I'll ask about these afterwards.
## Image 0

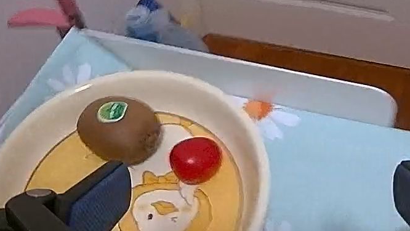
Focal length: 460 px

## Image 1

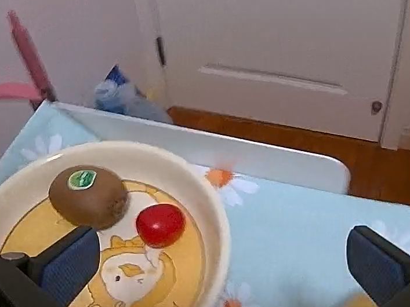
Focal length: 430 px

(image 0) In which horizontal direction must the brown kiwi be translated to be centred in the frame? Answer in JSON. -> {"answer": "right"}
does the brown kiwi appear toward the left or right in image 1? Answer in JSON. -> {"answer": "left"}
